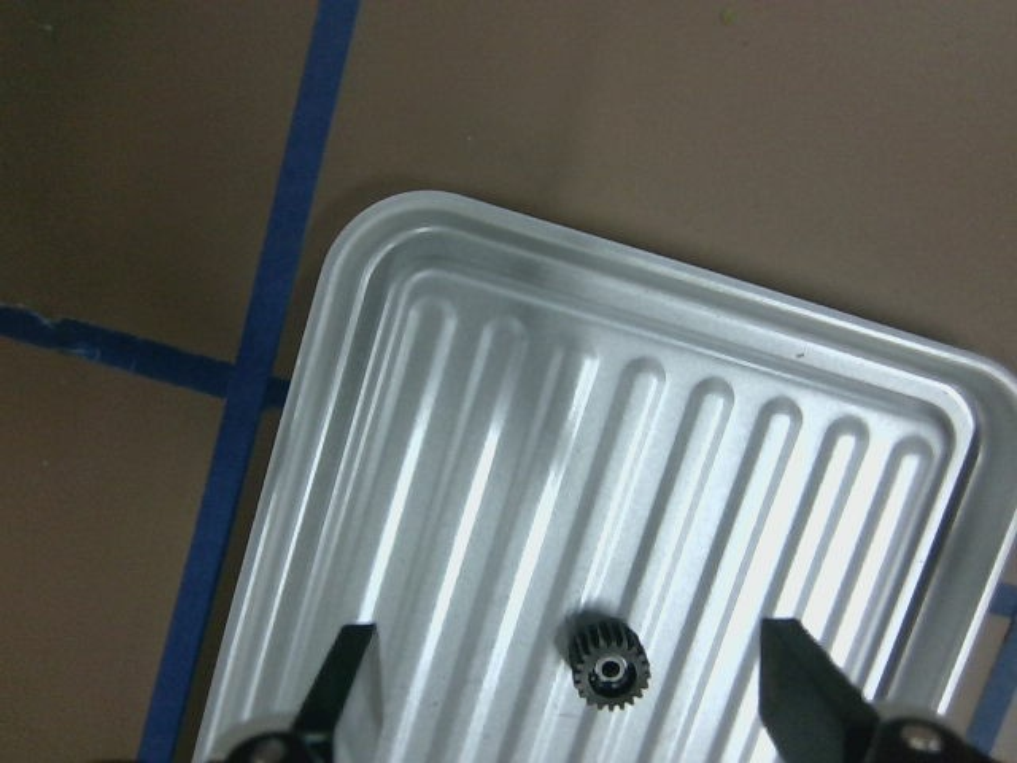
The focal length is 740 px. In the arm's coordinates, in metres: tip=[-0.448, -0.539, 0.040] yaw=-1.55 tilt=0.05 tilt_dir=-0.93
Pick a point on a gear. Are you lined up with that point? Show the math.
Gear: at (609, 660)
Going straight down, the gripper lands at: (546, 570)
Error right in the picture ≈ 0.016 m
Error up in the picture ≈ -0.024 m
Picture right, in the arm's axes = (cos(yaw), sin(yaw)) = (cos(-1.55), sin(-1.55)) = (0.021, -1.000)
Picture up, in the arm's axes = (-sin(yaw), cos(yaw)) = (1.000, 0.021)
Move = error right · picture right + error up · picture up = 0.016 · (0.021, -1.000) + (-0.024) · (1.000, 0.021) = (-0.024, -0.017) m
Target = tip + move = (-0.448, -0.539) + (-0.024, -0.017) = (-0.472, -0.556) m
Length of the move = √((-0.024)² + (-0.017)²) = 0.029 m
Lined up (within 0.02 m)? 0.029 ≥ 0.02, so no
